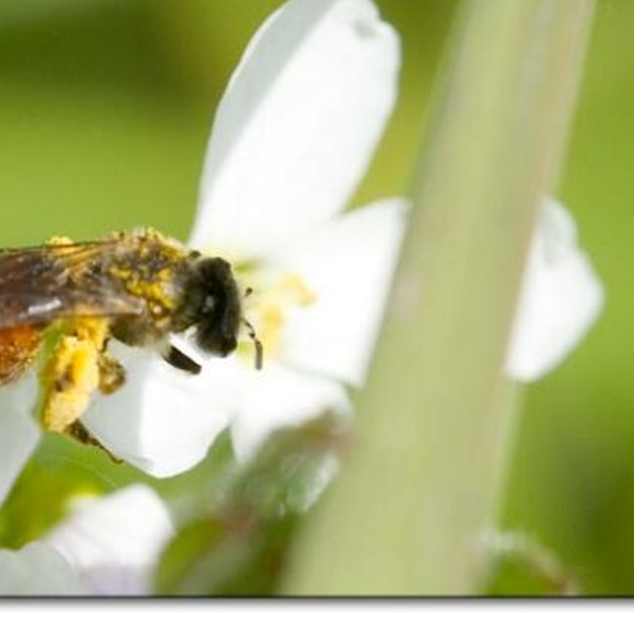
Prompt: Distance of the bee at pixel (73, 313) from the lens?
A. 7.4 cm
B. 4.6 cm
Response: A. 7.4 cm

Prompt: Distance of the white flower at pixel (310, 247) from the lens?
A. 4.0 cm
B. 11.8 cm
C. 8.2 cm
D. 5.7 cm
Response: C. 8.2 cm

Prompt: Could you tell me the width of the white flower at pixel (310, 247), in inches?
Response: 0.5 in

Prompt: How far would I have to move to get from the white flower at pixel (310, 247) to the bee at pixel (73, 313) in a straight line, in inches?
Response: 0.4 in

